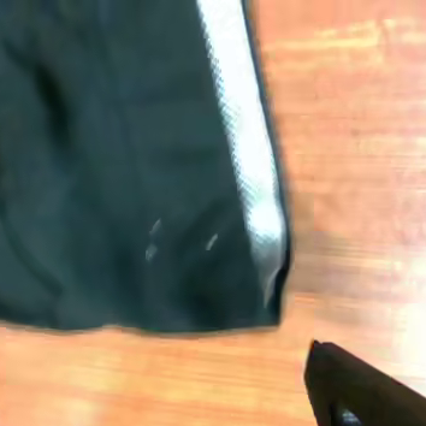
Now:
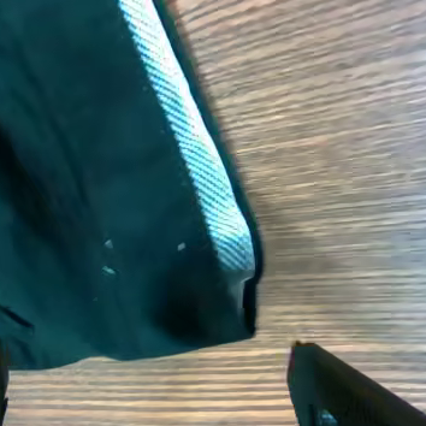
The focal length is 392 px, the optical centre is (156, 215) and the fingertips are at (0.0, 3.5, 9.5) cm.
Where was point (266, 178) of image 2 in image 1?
[300, 181]
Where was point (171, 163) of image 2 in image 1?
[223, 165]
